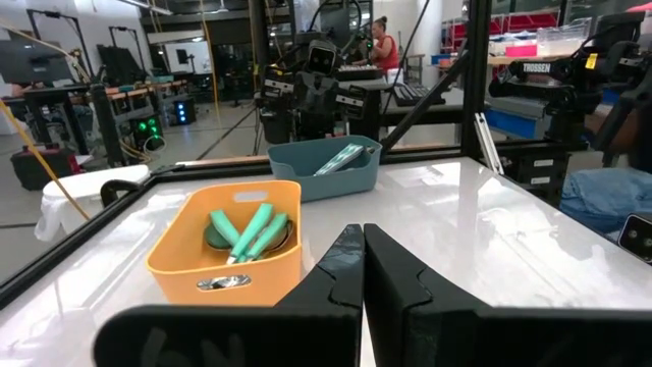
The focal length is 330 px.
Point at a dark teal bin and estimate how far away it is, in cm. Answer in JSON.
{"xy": [297, 158], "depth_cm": 69.4}
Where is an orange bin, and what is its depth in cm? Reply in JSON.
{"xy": [272, 271], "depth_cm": 29.3}
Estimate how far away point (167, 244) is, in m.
0.340
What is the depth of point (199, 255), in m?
0.411
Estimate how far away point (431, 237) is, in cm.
44.8
